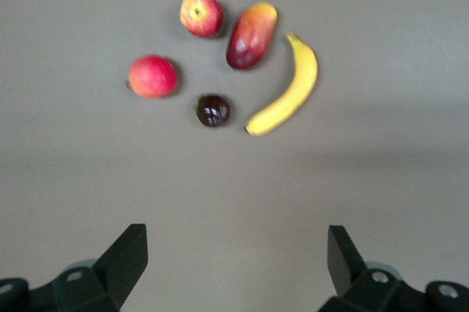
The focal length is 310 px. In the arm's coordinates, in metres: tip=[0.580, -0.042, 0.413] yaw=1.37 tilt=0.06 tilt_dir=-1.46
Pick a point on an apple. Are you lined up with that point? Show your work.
Apple: at (200, 10)
Spot straight below the gripper: (264, 134)
Gap right in the image: about -0.096 m
Gap up in the image: about 0.212 m
Image right, in the arm's axes = (cos(yaw), sin(yaw)) = (cos(1.37), sin(1.37)) = (0.199, 0.980)
Image up, in the arm's axes = (-sin(yaw), cos(yaw)) = (-0.980, 0.199)
Move = gap right * image right + gap up * image up = -0.096 * (0.199, 0.980) + 0.212 * (-0.980, 0.199) = (-0.227, -0.052) m
Target = tip + move = (0.580, -0.042) + (-0.227, -0.052) = (0.353, -0.094) m
Length of the move = sqrt((-0.227)^2 + (-0.052)^2) = 0.233 m
Lined up (within 0.02 m)? 0.233 >= 0.02, so no
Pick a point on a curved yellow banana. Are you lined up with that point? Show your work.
Curved yellow banana: at (275, 113)
Spot straight below the gripper: (264, 134)
Gap right in the image: about 0.022 m
Gap up in the image: about 0.042 m
Image right, in the arm's axes = (cos(yaw), sin(yaw)) = (cos(1.37), sin(1.37)) = (0.199, 0.980)
Image up, in the arm's axes = (-sin(yaw), cos(yaw)) = (-0.980, 0.199)
Move = gap right * image right + gap up * image up = 0.022 * (0.199, 0.980) + 0.042 * (-0.980, 0.199) = (-0.037, 0.030) m
Target = tip + move = (0.580, -0.042) + (-0.037, 0.030) = (0.543, -0.012) m
Length of the move = sqrt((-0.037)^2 + 0.030^2) = 0.048 m
Lined up (within 0.02 m)? 0.048 >= 0.02, so no
